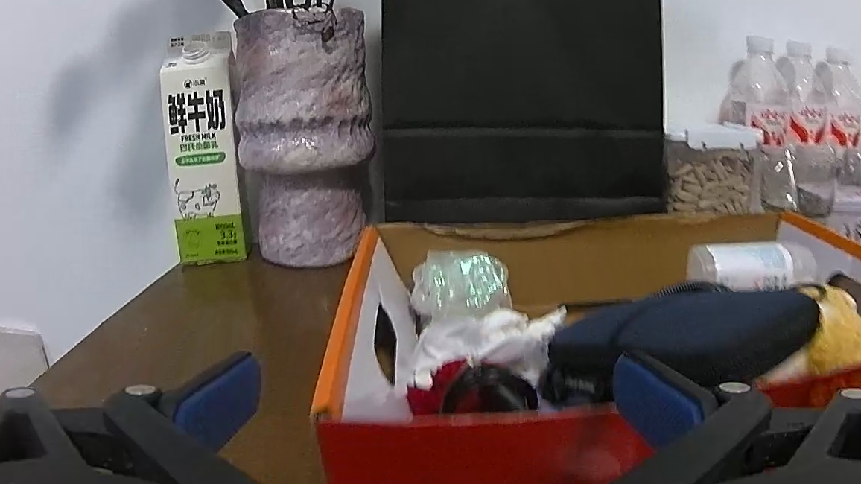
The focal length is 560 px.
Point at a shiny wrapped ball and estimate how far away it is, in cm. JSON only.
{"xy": [460, 279], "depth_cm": 34.0}
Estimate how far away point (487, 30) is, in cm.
47.3
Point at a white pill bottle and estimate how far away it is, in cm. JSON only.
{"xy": [751, 265], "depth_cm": 31.0}
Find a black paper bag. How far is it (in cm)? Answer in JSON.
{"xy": [520, 65], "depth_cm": 47.8}
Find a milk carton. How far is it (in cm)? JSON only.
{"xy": [202, 160], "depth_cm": 51.9}
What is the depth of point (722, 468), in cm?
7.1
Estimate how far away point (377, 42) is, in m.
0.561
